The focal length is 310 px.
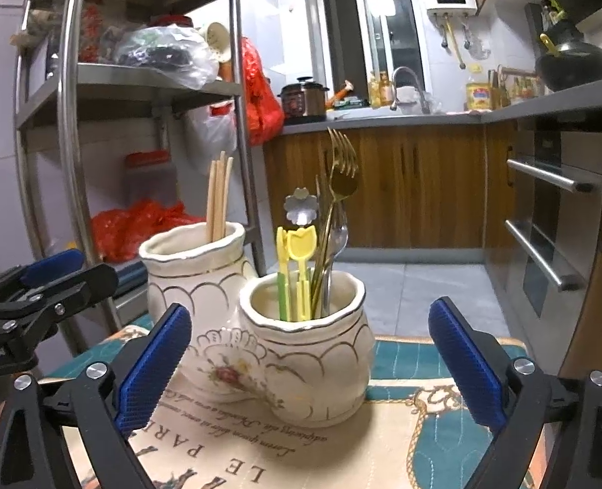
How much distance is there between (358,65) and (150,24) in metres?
1.60

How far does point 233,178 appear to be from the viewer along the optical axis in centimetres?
143.4

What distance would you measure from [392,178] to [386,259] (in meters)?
0.45

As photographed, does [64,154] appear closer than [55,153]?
Yes

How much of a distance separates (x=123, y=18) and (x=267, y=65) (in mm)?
1324

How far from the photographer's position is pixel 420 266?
1.57 m

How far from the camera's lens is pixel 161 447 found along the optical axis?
0.17m

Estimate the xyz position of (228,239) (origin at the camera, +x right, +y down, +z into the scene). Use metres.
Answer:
(-0.048, -0.003, 0.200)

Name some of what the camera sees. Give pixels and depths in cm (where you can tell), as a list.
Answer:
- gold fork [343,171]: 22.2 cm
- shorter pot [306,329]: 16.1 cm
- flower-topped spoon [301,204]: 23.7 cm
- white ceramic double-pot holder [271,354]: 17.1 cm
- printed mat [311,463]: 16.4 cm
- steel shelf rack [122,91]

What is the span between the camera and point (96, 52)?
18.73 inches

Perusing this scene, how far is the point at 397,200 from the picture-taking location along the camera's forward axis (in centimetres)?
152.3

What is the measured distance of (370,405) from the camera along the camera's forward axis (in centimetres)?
20.8

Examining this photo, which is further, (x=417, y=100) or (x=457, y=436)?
(x=417, y=100)

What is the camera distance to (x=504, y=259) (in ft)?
3.40

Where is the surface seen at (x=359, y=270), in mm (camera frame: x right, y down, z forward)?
(314, 142, 1633)

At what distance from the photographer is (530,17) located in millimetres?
1022

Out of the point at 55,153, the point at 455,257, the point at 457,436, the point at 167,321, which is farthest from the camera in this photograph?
the point at 455,257

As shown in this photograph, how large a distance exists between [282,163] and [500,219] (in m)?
1.17
